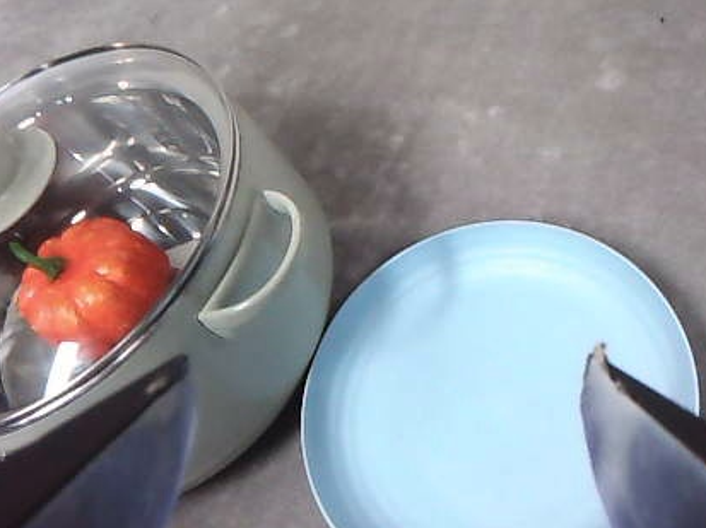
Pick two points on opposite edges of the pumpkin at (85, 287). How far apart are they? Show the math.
True size ~ 7.3 cm
Edges: (40, 338), (136, 233)
Size in pixels = sqrt((136 - 40)**2 + (338 - 233)**2) = 142 px
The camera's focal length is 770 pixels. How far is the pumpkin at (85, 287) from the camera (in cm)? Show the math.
Distance from the camera = focal length * true size / size in pixels = 770 * 7.3 / 142 = 39.6 cm
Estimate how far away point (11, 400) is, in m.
0.438
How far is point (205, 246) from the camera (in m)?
0.347
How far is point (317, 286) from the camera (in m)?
0.419
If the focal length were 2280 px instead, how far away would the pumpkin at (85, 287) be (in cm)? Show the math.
Distance from the camera = focal length * true size / size in pixels = 2280 * 7.3 / 142 = 117.2 cm
